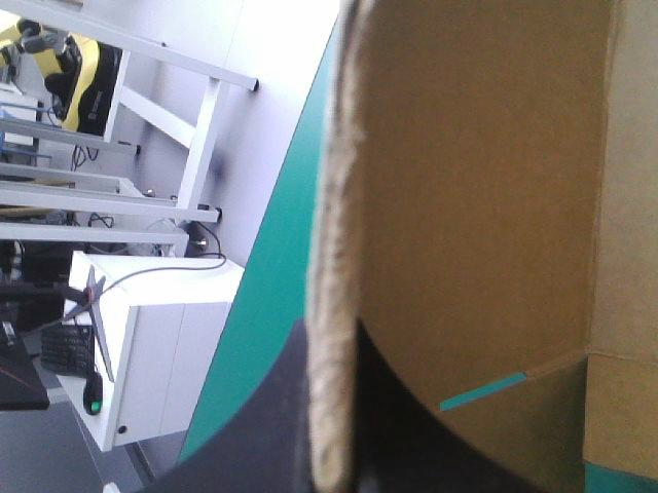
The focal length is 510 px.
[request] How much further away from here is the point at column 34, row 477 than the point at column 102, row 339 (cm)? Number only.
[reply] 110
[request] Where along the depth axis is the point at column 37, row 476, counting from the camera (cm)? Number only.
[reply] 263
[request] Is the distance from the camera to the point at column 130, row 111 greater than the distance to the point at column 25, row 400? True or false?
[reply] True.
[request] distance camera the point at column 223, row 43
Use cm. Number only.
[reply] 236
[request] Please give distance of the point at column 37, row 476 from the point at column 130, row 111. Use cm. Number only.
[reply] 216
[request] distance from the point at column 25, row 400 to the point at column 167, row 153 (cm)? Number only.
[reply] 185
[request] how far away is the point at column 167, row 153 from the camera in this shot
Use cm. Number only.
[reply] 290
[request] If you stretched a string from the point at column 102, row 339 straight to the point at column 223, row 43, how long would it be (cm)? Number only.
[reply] 145
